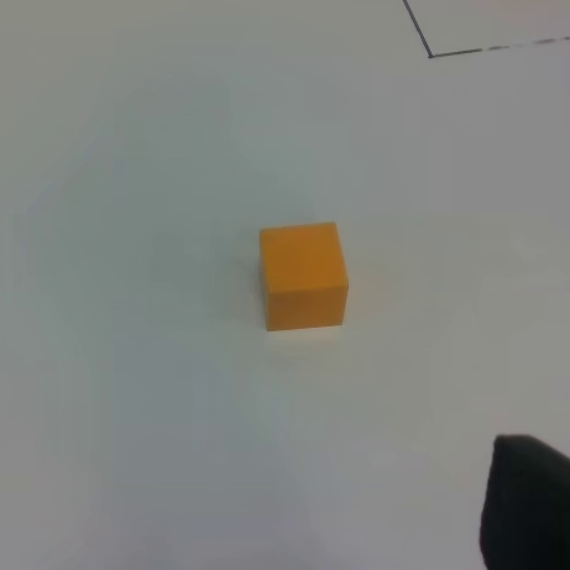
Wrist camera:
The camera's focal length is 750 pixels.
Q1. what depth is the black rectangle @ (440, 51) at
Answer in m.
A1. 0.499

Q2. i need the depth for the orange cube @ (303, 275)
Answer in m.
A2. 0.362

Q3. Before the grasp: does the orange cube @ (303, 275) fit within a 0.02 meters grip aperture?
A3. no

